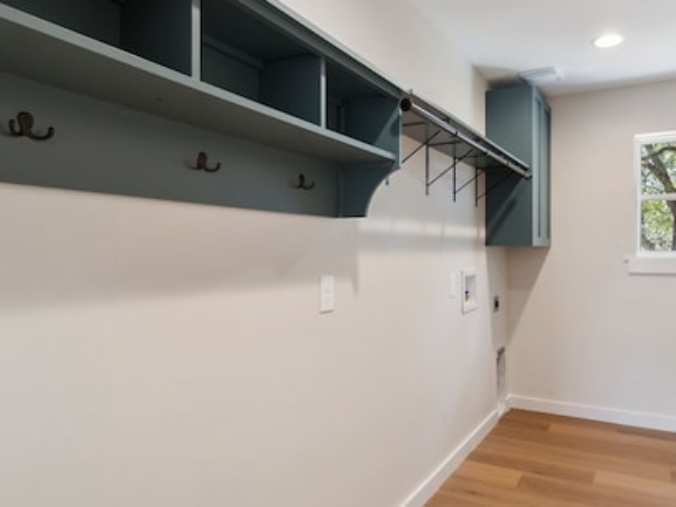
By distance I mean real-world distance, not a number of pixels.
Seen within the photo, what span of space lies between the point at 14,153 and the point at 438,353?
2.16m

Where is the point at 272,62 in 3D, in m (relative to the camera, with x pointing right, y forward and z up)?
(-0.18, 1.48, 0.55)

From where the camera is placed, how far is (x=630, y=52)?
285 centimetres

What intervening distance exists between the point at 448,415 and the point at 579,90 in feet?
8.29

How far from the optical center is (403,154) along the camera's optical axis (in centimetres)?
226

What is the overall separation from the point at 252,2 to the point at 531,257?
327 centimetres

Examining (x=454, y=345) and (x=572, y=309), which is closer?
(x=454, y=345)

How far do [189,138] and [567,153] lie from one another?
10.7 ft

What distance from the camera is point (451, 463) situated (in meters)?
2.80

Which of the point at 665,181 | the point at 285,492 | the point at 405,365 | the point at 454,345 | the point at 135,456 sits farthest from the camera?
the point at 665,181

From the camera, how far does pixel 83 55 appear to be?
85cm

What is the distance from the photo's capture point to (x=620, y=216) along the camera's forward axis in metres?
3.50

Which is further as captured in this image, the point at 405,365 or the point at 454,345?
the point at 454,345

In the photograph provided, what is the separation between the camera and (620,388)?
352cm

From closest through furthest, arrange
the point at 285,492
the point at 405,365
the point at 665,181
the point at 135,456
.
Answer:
1. the point at 135,456
2. the point at 285,492
3. the point at 405,365
4. the point at 665,181

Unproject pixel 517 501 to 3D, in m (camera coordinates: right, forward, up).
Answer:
(0.92, 2.48, -1.27)

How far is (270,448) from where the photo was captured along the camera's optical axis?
156 centimetres

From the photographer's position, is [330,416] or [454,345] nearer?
[330,416]

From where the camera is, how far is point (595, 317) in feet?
11.9

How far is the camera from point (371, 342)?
2071 millimetres

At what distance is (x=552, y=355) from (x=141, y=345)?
3.41 m

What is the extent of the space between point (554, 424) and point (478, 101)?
237 centimetres

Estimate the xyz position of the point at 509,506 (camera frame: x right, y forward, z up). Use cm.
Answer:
(87, 243, -127)
